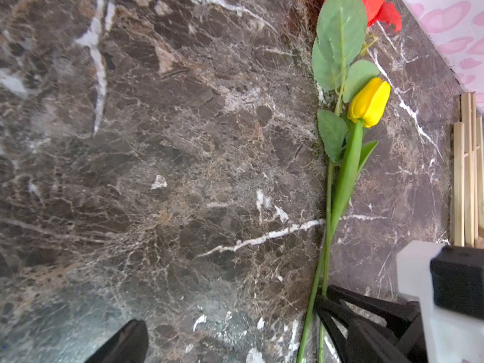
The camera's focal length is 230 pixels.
jaw alignment to the yellow tulip ... Right: 12.4 centimeters; up: 6.4 centimeters
the yellow tulip forward offset from the jaw tips along the approach axis ... 18.9 centimeters
